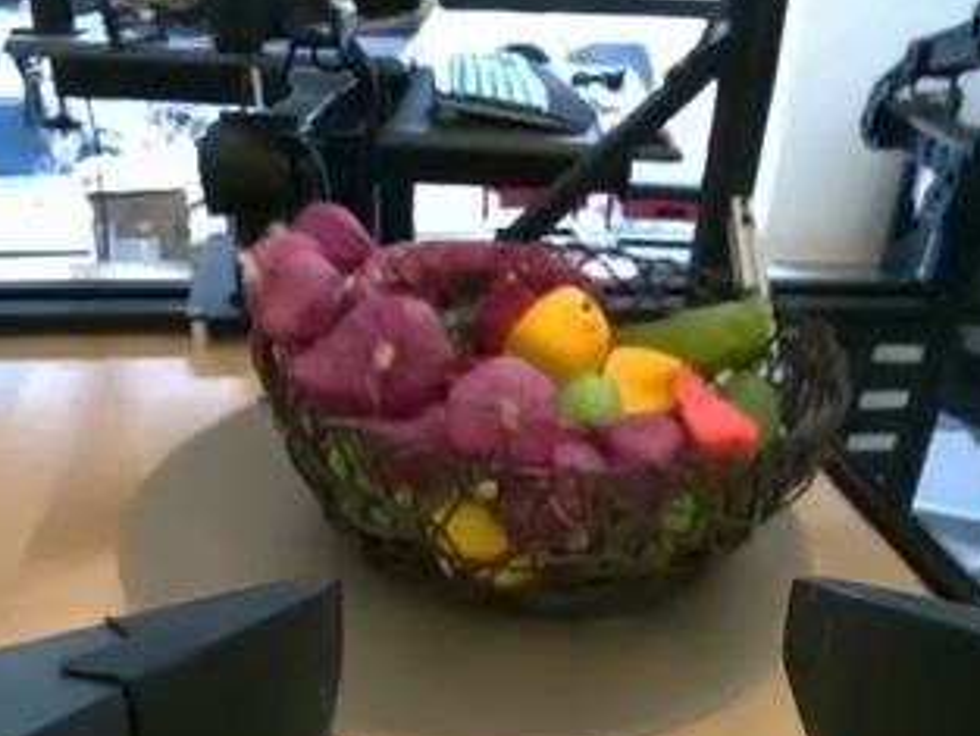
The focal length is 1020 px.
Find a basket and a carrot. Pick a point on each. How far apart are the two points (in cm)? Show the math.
Basket: pixel (618, 533), depth ≈ 45.1 cm
Carrot: pixel (724, 430), depth ≈ 45.8 cm
Gap in the image plane ≈ 6.7 cm
Depth gap = 45.8 - 45.1 = 0.7 cm
Distance = sqrt(gap in the image plane^2 + depth gap^2) = sqrt(6.7^2 + 0.7^2) = 6.7 cm
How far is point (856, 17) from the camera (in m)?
2.368
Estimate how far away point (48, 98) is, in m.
1.209
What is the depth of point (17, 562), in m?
0.516
